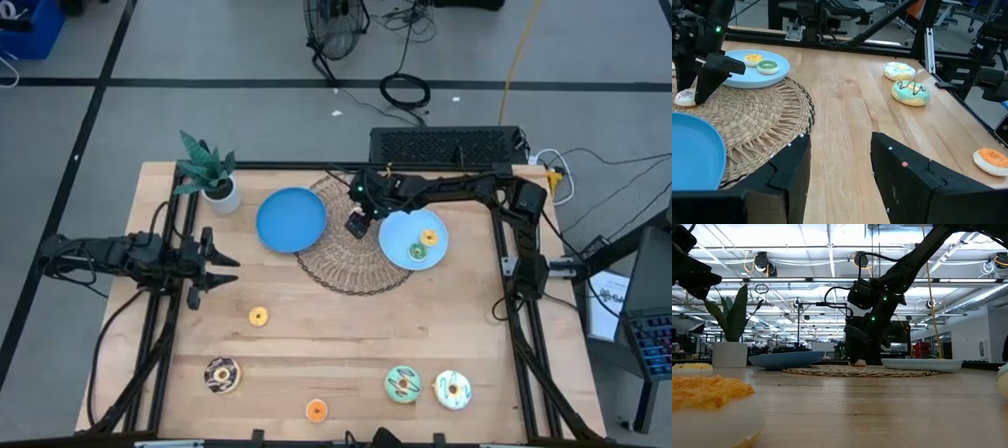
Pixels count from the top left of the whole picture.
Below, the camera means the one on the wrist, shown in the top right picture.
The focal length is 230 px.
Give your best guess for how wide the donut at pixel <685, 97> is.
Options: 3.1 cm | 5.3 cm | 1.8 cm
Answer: 3.1 cm
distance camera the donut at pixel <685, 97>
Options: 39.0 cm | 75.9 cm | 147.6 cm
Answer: 39.0 cm
